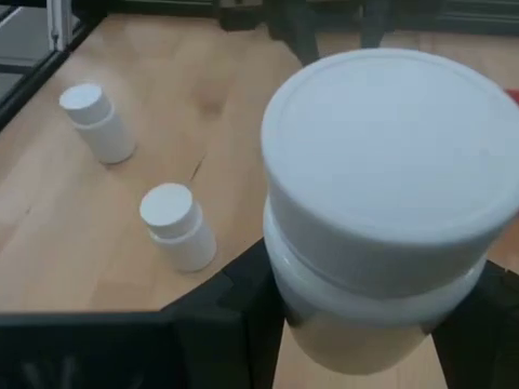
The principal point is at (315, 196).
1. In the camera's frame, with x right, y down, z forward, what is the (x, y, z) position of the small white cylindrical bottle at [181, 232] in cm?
(-9.3, 2.6, 24.6)
